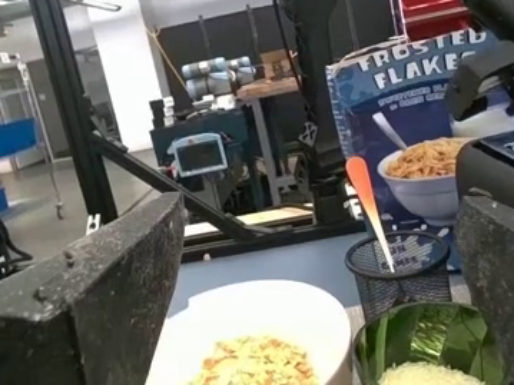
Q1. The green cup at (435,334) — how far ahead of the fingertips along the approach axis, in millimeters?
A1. 130 mm.

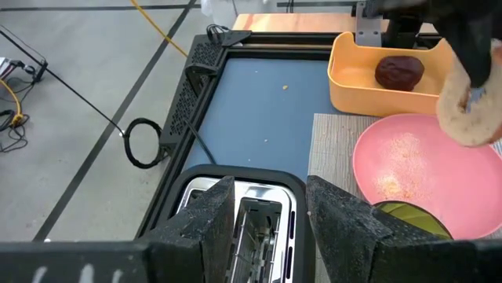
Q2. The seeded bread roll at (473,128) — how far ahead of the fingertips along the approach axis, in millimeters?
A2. 130 mm.

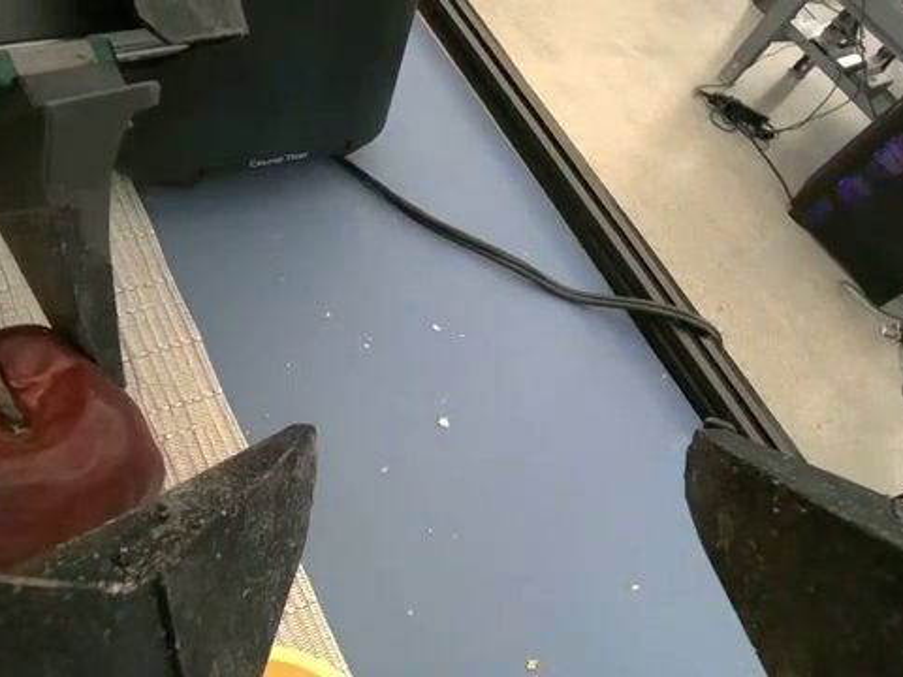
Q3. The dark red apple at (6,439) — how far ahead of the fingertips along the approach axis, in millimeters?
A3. 24 mm.

